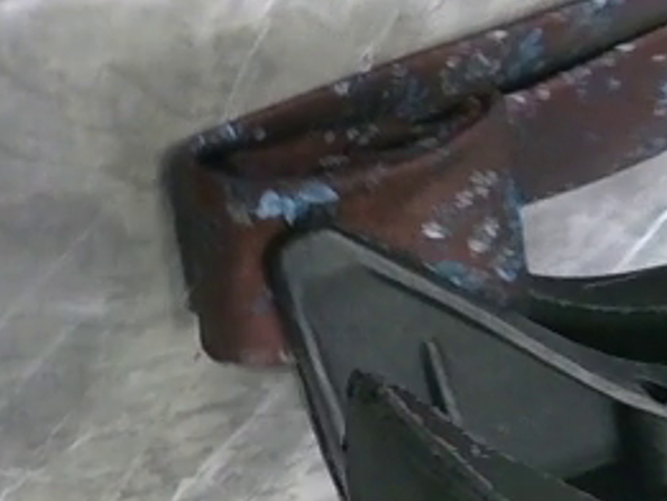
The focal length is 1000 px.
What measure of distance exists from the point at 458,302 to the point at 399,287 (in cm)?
1.2

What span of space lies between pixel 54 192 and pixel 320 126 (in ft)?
0.195

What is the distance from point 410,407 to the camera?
12.7 centimetres

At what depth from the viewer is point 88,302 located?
19.6 centimetres

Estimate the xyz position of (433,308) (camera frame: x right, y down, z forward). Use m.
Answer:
(0.018, 0.011, 0.192)

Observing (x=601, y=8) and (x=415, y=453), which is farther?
(x=601, y=8)

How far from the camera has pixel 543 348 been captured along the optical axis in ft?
0.657

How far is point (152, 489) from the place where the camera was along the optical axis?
241 mm

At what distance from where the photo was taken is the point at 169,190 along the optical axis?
0.649ft

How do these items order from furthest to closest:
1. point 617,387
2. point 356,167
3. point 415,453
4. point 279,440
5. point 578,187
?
point 578,187 > point 279,440 > point 617,387 > point 356,167 > point 415,453

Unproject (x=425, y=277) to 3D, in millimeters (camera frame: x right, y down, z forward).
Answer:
(16, 5, 191)

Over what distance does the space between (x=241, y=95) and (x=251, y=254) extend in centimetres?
3.5

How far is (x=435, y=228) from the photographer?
0.193 metres

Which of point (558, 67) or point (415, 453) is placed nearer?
point (415, 453)

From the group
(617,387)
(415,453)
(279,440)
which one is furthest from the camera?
(279,440)

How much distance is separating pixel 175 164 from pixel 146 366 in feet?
0.161

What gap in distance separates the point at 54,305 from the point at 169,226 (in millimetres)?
29

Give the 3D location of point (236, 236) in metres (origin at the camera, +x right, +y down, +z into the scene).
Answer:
(-0.018, -0.003, 0.182)

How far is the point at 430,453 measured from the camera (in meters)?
0.111

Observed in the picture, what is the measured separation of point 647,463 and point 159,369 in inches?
3.99

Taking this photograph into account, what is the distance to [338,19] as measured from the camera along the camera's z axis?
210mm

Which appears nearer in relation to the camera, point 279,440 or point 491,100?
point 491,100

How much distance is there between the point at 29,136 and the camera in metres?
0.168
